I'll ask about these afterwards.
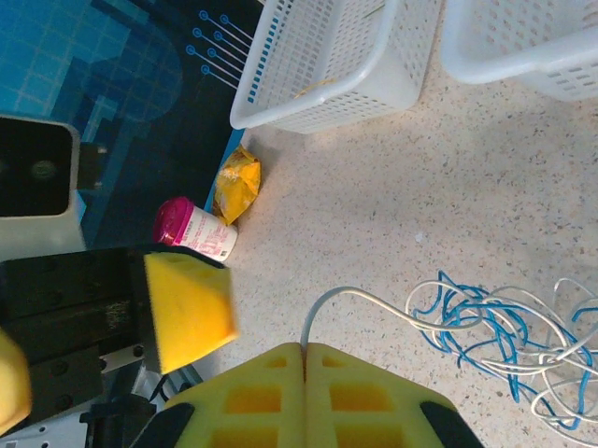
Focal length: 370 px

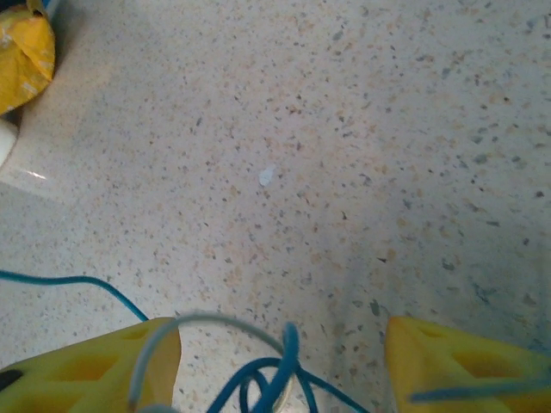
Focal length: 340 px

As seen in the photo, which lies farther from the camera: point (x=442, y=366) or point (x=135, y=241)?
point (x=135, y=241)

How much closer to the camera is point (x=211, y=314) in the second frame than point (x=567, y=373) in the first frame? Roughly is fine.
7 cm

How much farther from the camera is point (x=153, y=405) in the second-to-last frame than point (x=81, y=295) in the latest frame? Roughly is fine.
25 cm

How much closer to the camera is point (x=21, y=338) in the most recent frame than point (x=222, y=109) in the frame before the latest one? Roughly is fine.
52 cm

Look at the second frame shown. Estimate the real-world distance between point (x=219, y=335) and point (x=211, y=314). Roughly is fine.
roughly 1 cm

